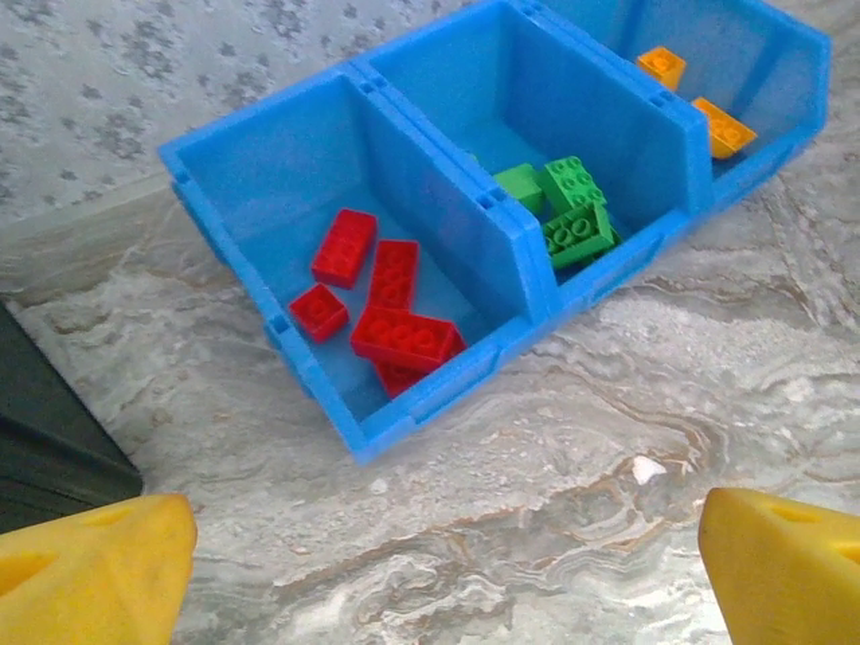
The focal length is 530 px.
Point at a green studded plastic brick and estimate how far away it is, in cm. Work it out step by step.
Position in the image: (518, 180)
Opposite edges: (509, 168), (542, 202)
Size in pixels = √((542 - 509)² + (202 - 168)²) = 47 px
Actual size ≈ 3.9 cm
Depth = focal length · actual size / size in pixels = 530 · 3.9 / 47 = 44.0 cm
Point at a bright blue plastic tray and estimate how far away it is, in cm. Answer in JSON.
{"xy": [508, 83], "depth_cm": 46.7}
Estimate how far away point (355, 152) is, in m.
0.426
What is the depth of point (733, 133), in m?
0.467
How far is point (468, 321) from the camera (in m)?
0.404
